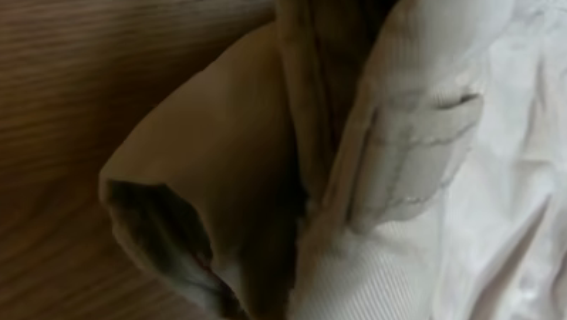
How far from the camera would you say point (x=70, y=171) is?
0.247 metres
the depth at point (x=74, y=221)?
0.250 metres
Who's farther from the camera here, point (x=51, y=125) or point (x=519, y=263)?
point (x=519, y=263)
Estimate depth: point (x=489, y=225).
0.304 metres
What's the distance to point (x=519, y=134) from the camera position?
0.307 metres
